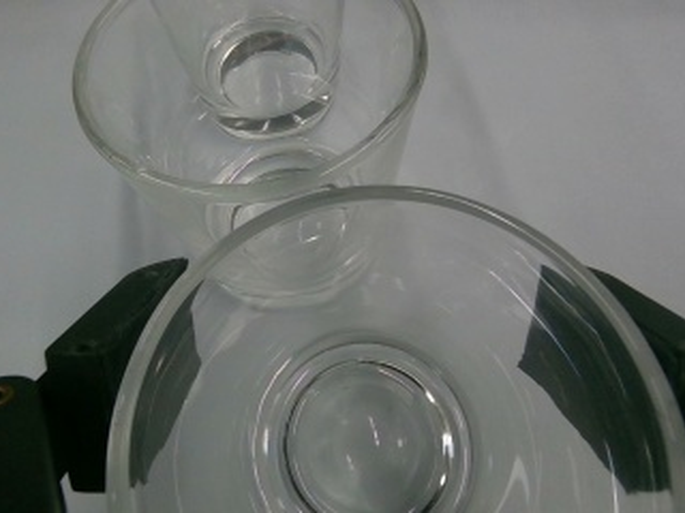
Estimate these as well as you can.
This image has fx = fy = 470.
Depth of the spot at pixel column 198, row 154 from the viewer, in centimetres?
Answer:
18
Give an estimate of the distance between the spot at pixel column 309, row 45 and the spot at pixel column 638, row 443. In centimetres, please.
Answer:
19
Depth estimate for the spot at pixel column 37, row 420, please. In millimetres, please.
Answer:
58
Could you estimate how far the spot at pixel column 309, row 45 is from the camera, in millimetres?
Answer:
202
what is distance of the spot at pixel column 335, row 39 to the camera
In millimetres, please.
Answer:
211
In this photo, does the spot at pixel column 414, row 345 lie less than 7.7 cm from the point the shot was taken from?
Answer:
nope
